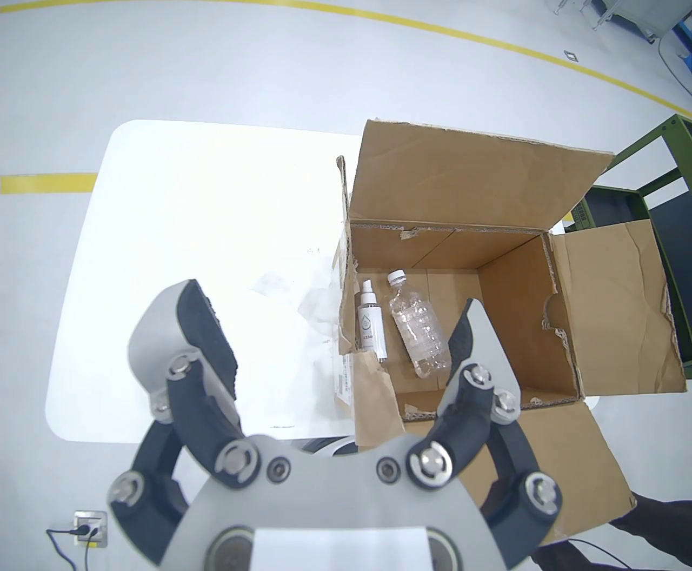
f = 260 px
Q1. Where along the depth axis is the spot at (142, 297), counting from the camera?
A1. about 42 centimetres

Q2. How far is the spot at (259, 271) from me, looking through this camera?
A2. about 46 centimetres

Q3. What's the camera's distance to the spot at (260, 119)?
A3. about 127 centimetres

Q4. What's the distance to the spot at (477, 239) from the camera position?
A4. about 38 centimetres

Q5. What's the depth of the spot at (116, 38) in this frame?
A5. about 128 centimetres

